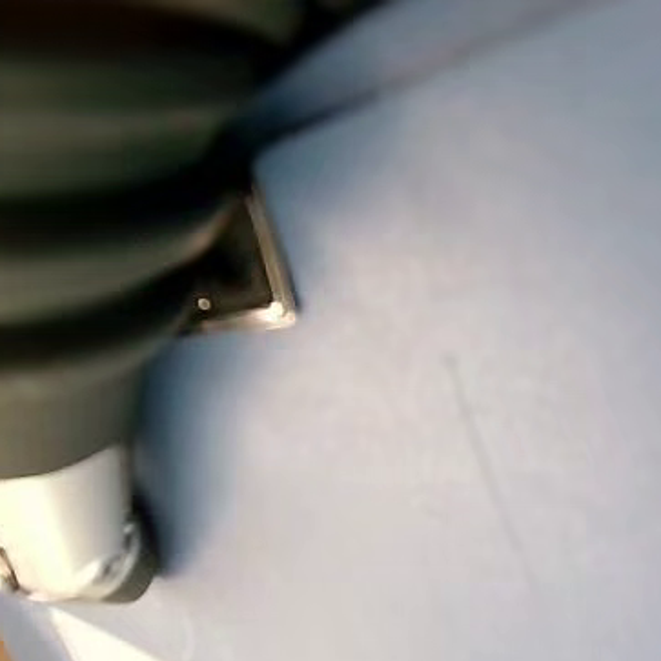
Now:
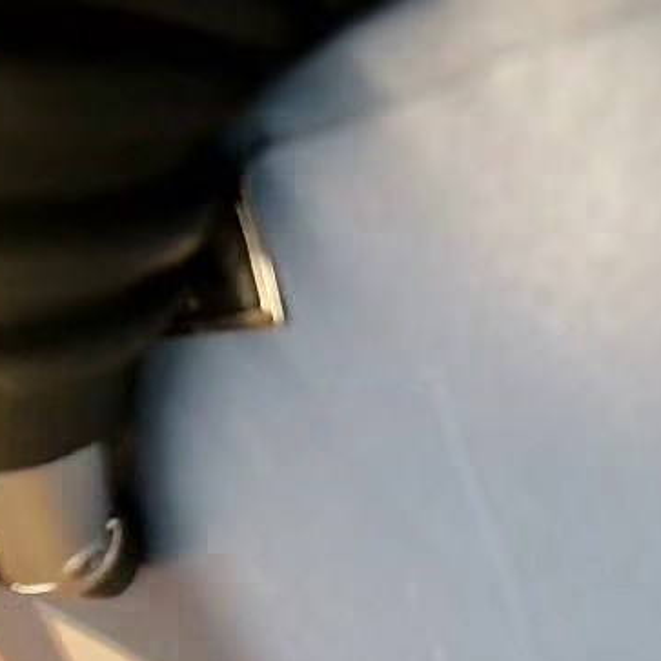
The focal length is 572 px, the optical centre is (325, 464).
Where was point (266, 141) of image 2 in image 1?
moved
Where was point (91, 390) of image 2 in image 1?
on the gripper
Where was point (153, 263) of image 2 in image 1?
on the gripper
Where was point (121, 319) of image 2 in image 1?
on the gripper
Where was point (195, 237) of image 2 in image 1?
on the gripper
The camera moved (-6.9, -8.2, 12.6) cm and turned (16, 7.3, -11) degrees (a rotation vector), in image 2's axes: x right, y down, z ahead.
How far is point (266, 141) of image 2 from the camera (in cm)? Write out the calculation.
Same point in image 1: it moved, so can't triangulate
Depth ≈ 8.0 cm
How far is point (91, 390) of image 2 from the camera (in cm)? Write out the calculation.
Same point in image 1: it moves with the camera, so can't triangulate
Depth ≈ 9.0 cm
